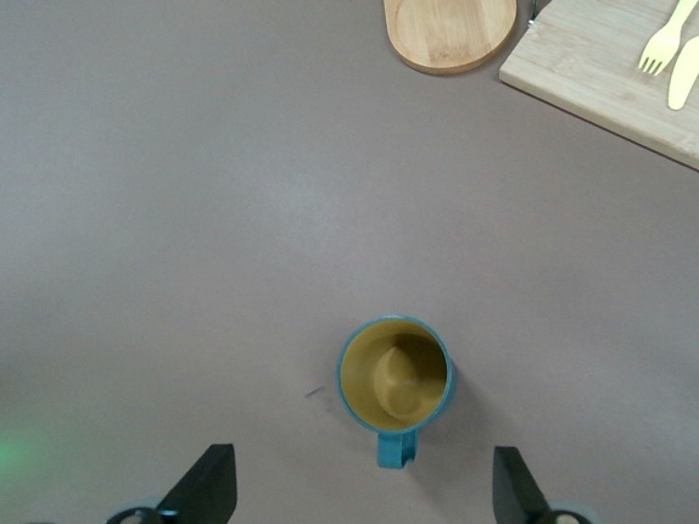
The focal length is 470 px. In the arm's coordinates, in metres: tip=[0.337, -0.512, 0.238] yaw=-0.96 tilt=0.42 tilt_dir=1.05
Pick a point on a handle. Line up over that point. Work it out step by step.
Handle: at (396, 450)
Going straight down, the gripper lands at: (439, 453)
Gap right in the picture ~ -0.022 m
Gap up in the picture ~ 0.004 m
Picture right, in the arm's axes = (cos(yaw), sin(yaw)) = (cos(-0.96), sin(-0.96)) = (0.574, -0.819)
Picture up, in the arm's axes = (-sin(yaw), cos(yaw)) = (0.819, 0.574)
Move = gap right * picture right + gap up * picture up = -0.022 * (0.574, -0.819) + 0.004 * (0.819, 0.574) = (-0.009, 0.020) m
Goal = tip + move = (0.337, -0.512) + (-0.009, 0.020) = (0.328, -0.492) m
Distance to move = sqrt((-0.009)**2 + 0.020**2) = 0.022 m
Lined up to begin with (within 0.02 m)? 0.022 >= 0.02, so no
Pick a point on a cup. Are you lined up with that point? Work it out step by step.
Cup: at (396, 368)
Going straight down, the gripper lands at: (439, 453)
Gap right in the picture ~ -0.036 m
Gap up in the picture ~ 0.073 m
Picture right, in the arm's axes = (cos(yaw), sin(yaw)) = (cos(-0.96), sin(-0.96)) = (0.574, -0.819)
Picture up, in the arm's axes = (-sin(yaw), cos(yaw)) = (0.819, 0.574)
Move = gap right * picture right + gap up * picture up = -0.036 * (0.574, -0.819) + 0.073 * (0.819, 0.574) = (0.039, 0.071) m
Goal = tip + move = (0.337, -0.512) + (0.039, 0.071) = (0.376, -0.441) m
Distance to move = sqrt(0.039**2 + 0.071**2) = 0.081 m
Lined up (within 0.02 m)? 0.081 >= 0.02, so no
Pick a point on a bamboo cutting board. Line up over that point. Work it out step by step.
Bamboo cutting board: at (575, 60)
Going straight down, the gripper lands at: (439, 453)
Gap right in the picture ~ 0.149 m
Gap up in the picture ~ 0.357 m
Picture right, in the arm's axes = (cos(yaw), sin(yaw)) = (cos(-0.96), sin(-0.96)) = (0.574, -0.819)
Picture up, in the arm's axes = (-sin(yaw), cos(yaw)) = (0.819, 0.574)
Move = gap right * picture right + gap up * picture up = 0.149 * (0.574, -0.819) + 0.357 * (0.819, 0.574) = (0.378, 0.083) m
Goal = tip + move = (0.337, -0.512) + (0.378, 0.083) = (0.715, -0.429) m
Distance to move = sqrt(0.378**2 + 0.083**2) = 0.387 m
Lined up to begin with (within 0.02 m)? 0.387 >= 0.02, so no
